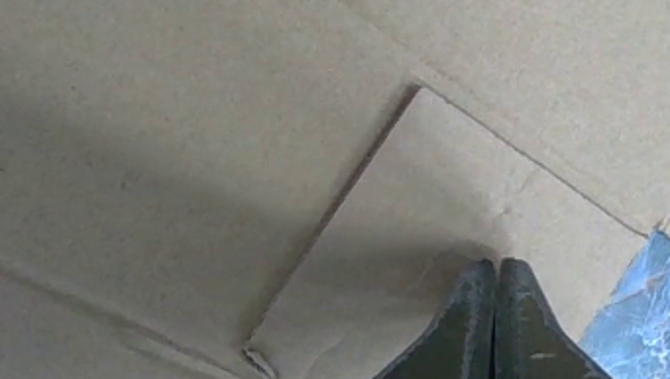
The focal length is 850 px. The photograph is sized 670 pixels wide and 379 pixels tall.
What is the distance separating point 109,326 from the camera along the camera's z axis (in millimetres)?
136

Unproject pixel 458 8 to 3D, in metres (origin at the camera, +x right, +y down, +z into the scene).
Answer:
(0.020, -0.029, 0.133)

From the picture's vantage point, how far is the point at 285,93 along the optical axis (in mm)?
131

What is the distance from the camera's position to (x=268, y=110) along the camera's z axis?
0.13m

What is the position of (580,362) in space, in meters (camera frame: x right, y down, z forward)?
(0.028, 0.020, 0.093)

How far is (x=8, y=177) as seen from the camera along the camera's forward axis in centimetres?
12.6

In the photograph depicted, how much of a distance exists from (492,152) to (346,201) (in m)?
0.03

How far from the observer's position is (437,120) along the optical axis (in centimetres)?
13.7

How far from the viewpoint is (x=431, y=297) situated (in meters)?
0.15

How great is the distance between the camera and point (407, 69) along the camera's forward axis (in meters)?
0.13

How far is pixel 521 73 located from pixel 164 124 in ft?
0.19

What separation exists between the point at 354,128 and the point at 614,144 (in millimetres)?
49

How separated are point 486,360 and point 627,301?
72 mm

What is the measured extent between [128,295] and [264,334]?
0.02 meters

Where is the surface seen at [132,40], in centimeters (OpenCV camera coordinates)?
(-2.7, -2.1, 12.4)

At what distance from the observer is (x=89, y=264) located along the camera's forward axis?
0.13m

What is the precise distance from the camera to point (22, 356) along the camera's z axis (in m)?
0.14

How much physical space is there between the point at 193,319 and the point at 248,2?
0.05 metres
